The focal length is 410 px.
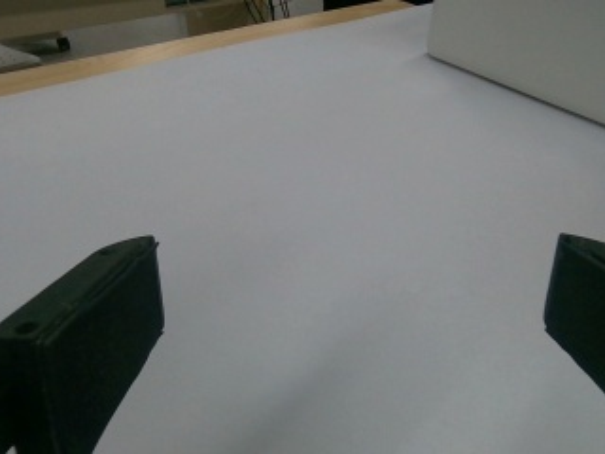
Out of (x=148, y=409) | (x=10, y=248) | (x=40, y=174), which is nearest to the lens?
(x=148, y=409)

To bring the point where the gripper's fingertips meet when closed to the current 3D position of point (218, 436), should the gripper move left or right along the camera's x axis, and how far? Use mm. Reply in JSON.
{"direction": "left", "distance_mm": 41}

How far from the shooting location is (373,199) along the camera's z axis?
247 mm

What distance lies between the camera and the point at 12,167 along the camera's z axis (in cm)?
24.9

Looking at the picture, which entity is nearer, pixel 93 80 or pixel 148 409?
pixel 148 409

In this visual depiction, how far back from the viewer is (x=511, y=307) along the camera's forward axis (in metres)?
0.192

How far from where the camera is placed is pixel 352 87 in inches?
14.21

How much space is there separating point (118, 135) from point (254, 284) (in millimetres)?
164

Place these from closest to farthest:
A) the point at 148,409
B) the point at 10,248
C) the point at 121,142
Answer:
1. the point at 148,409
2. the point at 10,248
3. the point at 121,142

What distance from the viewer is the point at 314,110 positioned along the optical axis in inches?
12.82

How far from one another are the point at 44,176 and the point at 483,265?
0.254 meters

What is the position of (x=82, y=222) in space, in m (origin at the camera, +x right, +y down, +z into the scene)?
(-0.116, -0.003, 0.219)

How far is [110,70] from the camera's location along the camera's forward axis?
401 mm

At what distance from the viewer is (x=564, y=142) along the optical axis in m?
0.313

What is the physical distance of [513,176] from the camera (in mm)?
274

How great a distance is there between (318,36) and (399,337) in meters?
0.379

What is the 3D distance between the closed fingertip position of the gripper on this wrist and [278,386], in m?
0.073

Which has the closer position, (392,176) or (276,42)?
(392,176)

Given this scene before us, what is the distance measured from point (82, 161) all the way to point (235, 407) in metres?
0.189

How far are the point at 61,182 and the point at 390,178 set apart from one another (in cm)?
19.9

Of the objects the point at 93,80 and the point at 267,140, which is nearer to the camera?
the point at 267,140

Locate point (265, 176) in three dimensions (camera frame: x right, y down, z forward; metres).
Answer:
(-0.023, -0.031, 0.257)

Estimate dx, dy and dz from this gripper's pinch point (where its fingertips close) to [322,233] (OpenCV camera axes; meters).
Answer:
(-0.001, -0.004, 0.109)

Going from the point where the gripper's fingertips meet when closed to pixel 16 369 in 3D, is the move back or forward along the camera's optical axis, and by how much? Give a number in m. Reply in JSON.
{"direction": "back", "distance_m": 0.055}

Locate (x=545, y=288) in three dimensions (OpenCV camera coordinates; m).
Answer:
(0.122, 0.031, 0.202)

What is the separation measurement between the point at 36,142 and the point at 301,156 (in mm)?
173

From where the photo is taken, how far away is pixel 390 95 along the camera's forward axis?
35.5cm
